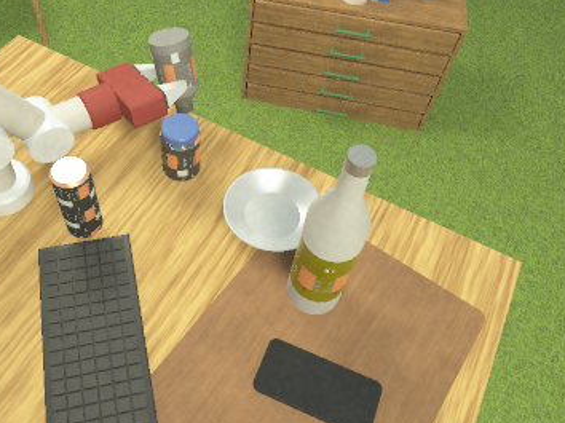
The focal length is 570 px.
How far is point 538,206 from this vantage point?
6.839 ft

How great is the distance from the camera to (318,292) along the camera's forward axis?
2.457 ft

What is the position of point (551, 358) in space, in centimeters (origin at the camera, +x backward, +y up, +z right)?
(-176.2, -43.3, 78.7)

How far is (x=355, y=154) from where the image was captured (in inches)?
22.80

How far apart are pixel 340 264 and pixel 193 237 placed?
0.262m

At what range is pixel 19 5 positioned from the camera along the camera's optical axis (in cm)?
238.3

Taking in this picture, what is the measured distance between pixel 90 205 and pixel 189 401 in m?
0.294

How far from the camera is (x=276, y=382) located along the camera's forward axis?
73.6cm

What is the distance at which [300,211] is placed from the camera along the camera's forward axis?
2.933 ft

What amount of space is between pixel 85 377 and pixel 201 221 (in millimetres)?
285

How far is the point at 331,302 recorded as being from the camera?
2.568ft

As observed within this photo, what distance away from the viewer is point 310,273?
0.719 metres

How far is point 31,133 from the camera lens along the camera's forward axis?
0.788 metres

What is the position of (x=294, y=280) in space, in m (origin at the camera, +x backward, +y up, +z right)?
(-0.767, -0.092, 0.015)

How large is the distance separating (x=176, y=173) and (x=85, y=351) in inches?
12.00

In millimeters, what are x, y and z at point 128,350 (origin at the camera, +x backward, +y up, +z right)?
(-727, -180, -200)
